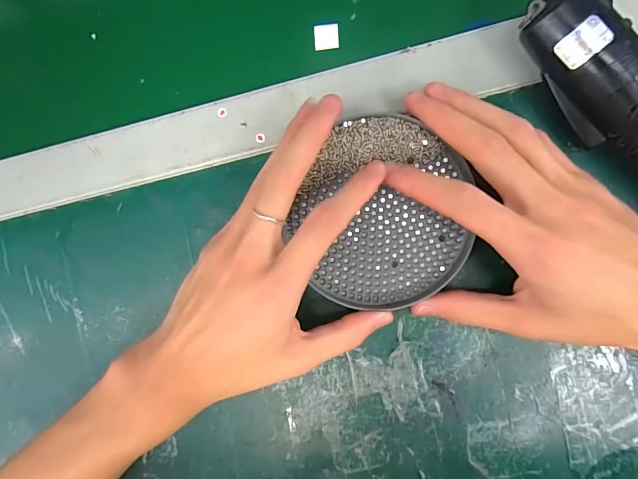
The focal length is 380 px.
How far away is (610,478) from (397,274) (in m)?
0.18

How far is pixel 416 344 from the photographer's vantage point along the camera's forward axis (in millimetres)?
245

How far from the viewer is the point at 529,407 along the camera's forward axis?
24.5cm

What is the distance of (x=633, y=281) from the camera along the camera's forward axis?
195 mm

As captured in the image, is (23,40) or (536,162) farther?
(23,40)

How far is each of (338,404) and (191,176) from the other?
0.18 metres

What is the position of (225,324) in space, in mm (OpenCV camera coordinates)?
(-49, 44, 196)

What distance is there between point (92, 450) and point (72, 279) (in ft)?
0.38

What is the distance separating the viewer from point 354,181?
201mm

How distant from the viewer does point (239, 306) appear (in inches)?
7.61

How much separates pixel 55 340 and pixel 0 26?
61.7cm

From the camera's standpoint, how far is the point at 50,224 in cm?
24.9

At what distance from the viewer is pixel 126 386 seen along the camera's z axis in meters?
0.20

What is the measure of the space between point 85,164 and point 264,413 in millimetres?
205

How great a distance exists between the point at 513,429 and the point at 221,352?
0.19m

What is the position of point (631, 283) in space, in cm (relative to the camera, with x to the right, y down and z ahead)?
(14.9, 2.1, 19.5)

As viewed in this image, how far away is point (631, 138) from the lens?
215 millimetres

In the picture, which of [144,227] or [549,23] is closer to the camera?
[549,23]

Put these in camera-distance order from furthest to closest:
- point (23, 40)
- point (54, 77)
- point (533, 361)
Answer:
point (54, 77) > point (23, 40) > point (533, 361)

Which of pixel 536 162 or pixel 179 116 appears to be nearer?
pixel 536 162

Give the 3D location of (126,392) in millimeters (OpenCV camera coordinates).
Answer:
(-105, 83, 200)

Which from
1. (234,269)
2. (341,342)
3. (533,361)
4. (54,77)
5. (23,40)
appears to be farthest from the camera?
(54,77)

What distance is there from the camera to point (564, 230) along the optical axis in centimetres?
19.0
